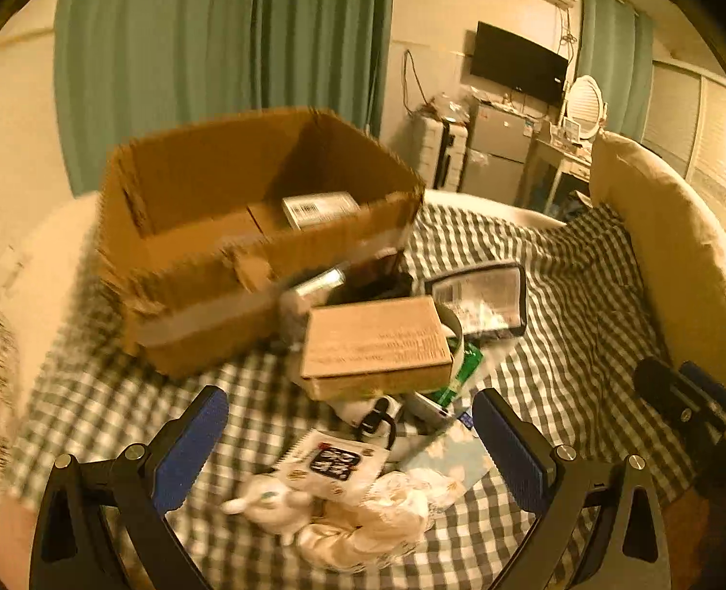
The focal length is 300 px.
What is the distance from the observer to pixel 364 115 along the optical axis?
176.3 cm

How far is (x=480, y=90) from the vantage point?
1.52 meters

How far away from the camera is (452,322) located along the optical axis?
239mm

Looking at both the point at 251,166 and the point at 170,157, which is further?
the point at 251,166

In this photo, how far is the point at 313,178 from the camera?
0.39 m

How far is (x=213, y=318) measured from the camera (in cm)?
18.6

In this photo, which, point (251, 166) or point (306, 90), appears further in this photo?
point (306, 90)

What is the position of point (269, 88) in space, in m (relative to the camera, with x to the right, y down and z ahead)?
(-0.613, -1.417, 1.589)

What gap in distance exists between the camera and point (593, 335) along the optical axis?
0.31 m

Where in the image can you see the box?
(245, 235)

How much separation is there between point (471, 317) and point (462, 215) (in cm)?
24.7

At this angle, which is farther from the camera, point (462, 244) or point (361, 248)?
point (462, 244)

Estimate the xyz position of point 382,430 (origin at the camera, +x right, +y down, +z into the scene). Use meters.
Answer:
(0.016, 0.107, 0.217)

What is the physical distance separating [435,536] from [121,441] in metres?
0.24

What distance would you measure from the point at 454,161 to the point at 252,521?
1.78 metres

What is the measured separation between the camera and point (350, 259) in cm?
22.7

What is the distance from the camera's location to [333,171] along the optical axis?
351 millimetres

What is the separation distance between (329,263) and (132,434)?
0.20 metres
